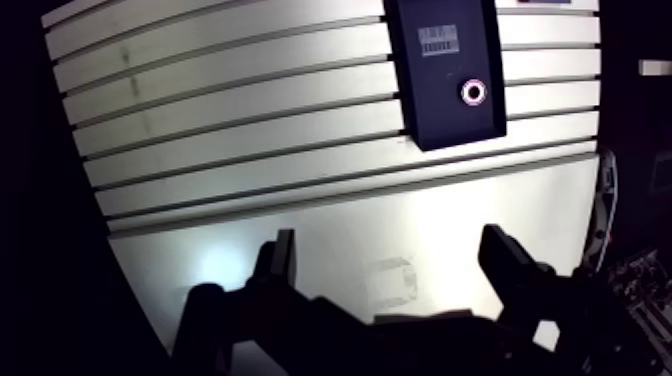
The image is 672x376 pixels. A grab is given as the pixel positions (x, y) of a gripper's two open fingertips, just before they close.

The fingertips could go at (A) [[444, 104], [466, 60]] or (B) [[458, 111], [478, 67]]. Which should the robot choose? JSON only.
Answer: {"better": "B", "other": "slips"}

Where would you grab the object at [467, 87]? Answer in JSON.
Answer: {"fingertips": [[464, 111], [479, 71]]}

